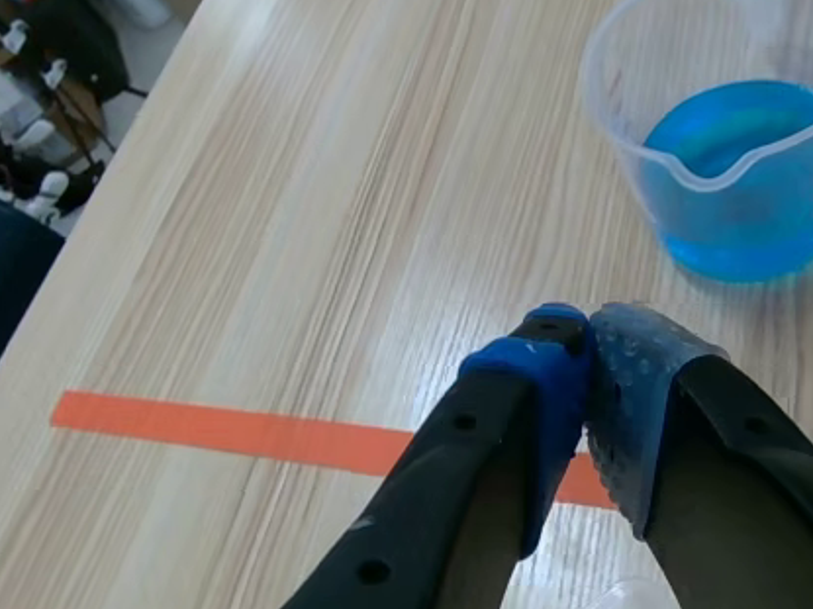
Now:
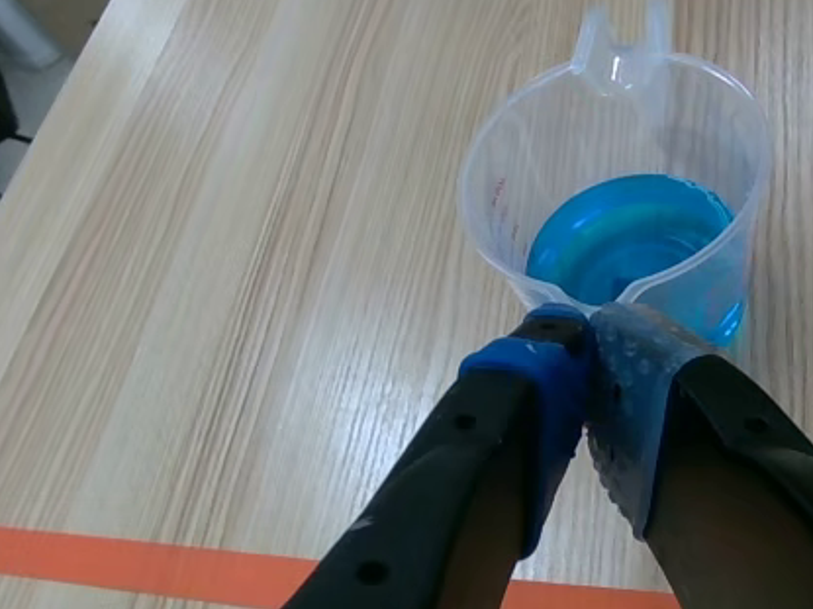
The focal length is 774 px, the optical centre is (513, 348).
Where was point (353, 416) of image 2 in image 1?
[461, 307]
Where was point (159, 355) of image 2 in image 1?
[280, 252]
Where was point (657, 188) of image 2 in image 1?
[769, 95]
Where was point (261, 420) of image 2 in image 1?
[374, 309]
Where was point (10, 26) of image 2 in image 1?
out of view
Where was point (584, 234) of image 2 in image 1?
[693, 136]
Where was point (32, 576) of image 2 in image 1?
[163, 440]
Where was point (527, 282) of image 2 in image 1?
[646, 152]
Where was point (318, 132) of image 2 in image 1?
[432, 53]
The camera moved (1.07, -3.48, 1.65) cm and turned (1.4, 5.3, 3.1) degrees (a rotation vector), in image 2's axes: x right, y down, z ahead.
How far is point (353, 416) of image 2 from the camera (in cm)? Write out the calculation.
In image 1: (461, 307)
Lens distortion: small
Without the rotation = (461, 307) rotated by (-1.4, -5.3, -3.1) degrees = (387, 330)
Shift in y = 330 - 416 = -86 px
Pixels from centre = 330 - 348 = -18 px
Depth = (focal length * move down - pixels from centre * move ahead) / shift = (774 * (-3.48) - (-18) * 1.65) / (-86) = (-2693.52 - (-29.7)) / (-86) = -2663.82 / (-86) = 31.0 cm
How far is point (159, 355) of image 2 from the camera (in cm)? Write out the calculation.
In image 1: (280, 252)
Lens distortion: small
Without the rotation = (280, 252) rotated by (-1.4, -5.3, -3.1) degrees = (196, 283)
Shift in y = 283 - 355 = -72 px
Pixels from centre = 283 - 348 = -65 px
Depth = (focal length * move down - pixels from centre * move ahead) / shift = (774 * (-3.48) - (-65) * 1.65) / (-72) = (-2693.52 - (-107.25)) / (-72) = -2586.27 / (-72) = 35.9 cm
